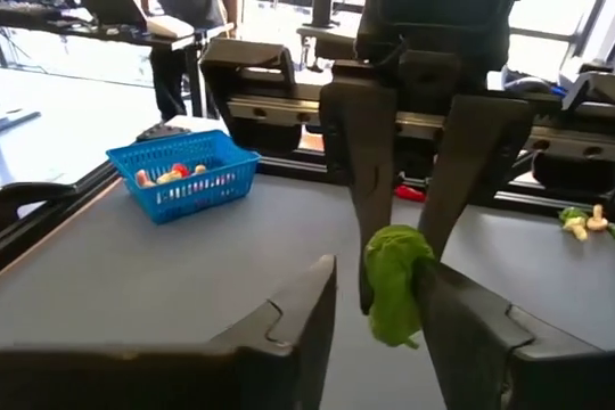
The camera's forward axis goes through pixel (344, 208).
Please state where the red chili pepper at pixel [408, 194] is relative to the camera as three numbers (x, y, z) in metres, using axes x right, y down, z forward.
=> (0.092, -0.021, 0.538)
